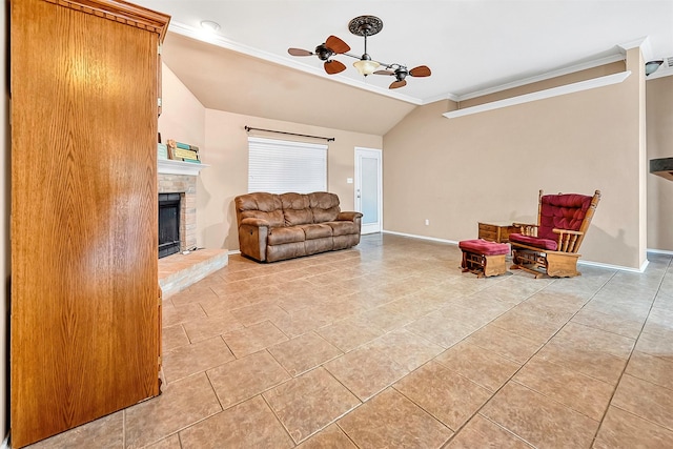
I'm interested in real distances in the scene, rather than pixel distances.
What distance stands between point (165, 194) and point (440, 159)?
195 inches

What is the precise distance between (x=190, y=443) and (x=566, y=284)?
3.84 m

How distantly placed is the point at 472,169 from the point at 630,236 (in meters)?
2.42

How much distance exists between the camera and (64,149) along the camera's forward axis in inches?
50.0

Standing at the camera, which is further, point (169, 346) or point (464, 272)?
point (464, 272)

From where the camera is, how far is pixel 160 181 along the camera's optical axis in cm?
365

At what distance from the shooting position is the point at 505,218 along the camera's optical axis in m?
5.23

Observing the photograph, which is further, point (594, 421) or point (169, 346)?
point (169, 346)

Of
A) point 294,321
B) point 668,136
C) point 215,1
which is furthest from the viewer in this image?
point 668,136

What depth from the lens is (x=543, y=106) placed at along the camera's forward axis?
4.71 metres

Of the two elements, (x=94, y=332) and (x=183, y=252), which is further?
(x=183, y=252)

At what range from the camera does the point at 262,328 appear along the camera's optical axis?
90.7 inches

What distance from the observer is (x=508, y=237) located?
14.4 feet

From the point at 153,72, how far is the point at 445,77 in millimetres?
4733

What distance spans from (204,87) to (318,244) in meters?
2.85

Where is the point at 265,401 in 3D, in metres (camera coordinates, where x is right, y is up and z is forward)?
(-0.35, -0.87, 1.50)

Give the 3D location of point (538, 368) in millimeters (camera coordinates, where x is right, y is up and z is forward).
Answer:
(1176, -837, 1771)

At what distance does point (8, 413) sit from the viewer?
4.09 feet

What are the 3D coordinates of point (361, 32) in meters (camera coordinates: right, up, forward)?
(0.28, 2.17, 3.44)

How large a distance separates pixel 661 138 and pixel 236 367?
6.77 meters

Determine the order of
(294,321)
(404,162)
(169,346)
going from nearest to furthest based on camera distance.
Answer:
1. (169,346)
2. (294,321)
3. (404,162)

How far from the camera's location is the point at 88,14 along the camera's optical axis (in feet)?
4.33

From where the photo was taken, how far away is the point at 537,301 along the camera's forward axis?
2881 mm
